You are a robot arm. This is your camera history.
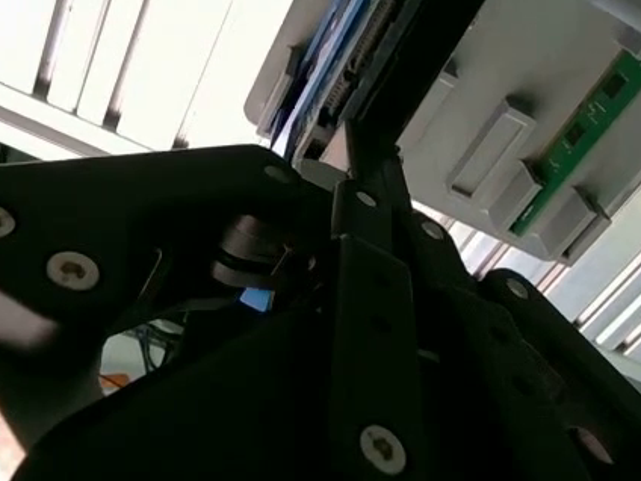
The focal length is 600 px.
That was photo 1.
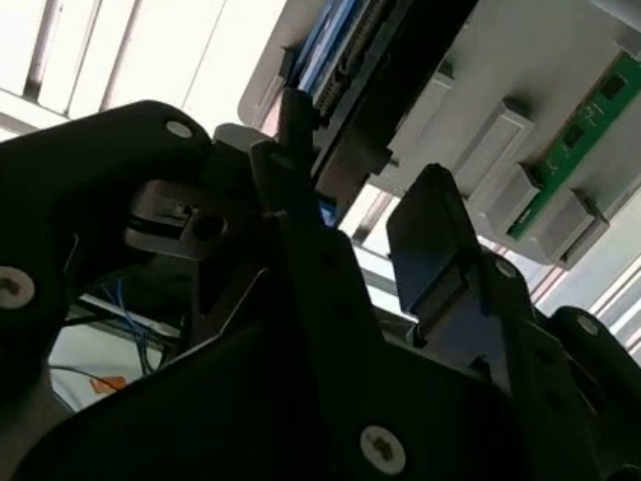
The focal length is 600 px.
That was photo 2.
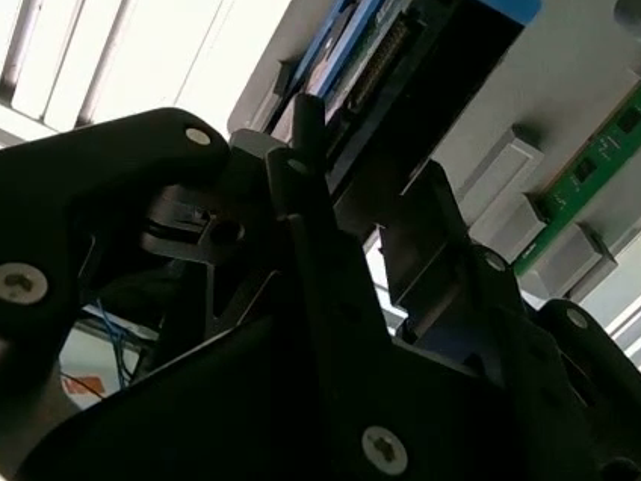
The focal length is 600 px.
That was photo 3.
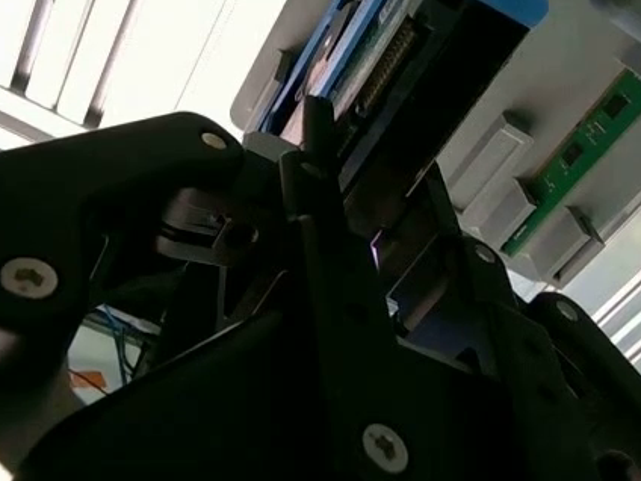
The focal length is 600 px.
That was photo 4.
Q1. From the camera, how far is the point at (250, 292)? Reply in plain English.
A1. About 10.7 cm from the camera.

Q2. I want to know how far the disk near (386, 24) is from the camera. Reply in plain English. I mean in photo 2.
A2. Maybe 13.8 cm.

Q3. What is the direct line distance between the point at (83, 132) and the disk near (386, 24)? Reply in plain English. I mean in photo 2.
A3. ~7.6 cm

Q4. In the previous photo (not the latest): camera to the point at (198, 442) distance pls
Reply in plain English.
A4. That's 6.7 cm.

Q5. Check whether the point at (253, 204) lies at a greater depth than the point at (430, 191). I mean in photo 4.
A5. no

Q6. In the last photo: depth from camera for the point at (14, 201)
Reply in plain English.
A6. The point at (14, 201) sits about 7.8 cm away.

